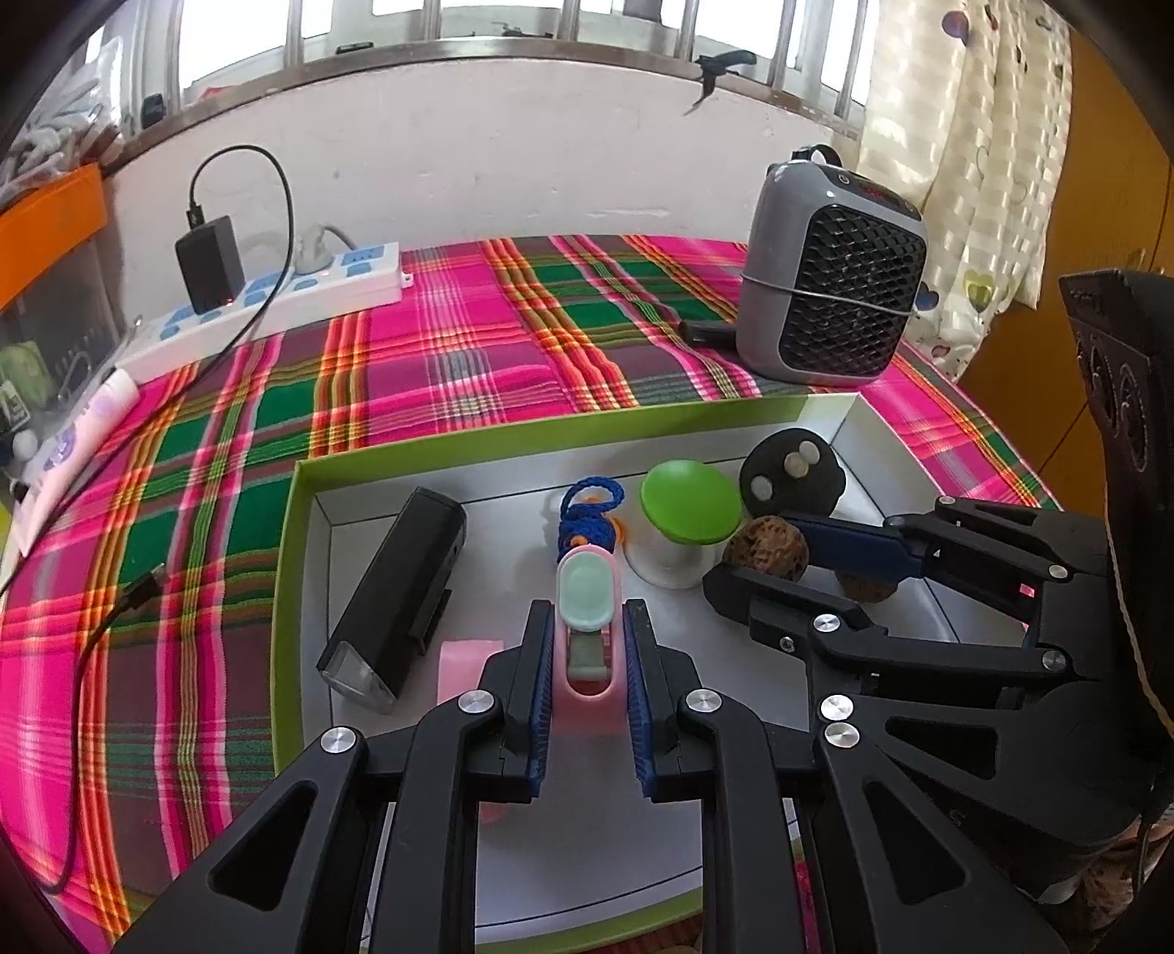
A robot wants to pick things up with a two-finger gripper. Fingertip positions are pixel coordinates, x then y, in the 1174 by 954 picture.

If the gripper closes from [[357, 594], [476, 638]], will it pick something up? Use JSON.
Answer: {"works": true}

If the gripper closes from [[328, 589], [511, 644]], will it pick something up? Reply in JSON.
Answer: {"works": false, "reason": "blocked"}

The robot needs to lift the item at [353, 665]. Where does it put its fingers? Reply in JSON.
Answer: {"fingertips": [[354, 575], [498, 602]]}

